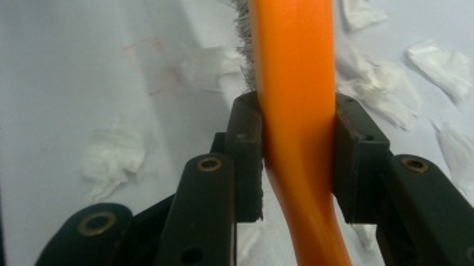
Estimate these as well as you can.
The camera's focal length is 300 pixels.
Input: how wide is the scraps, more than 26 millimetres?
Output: yes
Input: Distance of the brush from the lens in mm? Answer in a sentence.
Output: The brush lies at roughly 84 millimetres from the camera.
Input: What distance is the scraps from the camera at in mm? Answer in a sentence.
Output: Relative to the camera, the scraps sits at a depth of 242 millimetres.
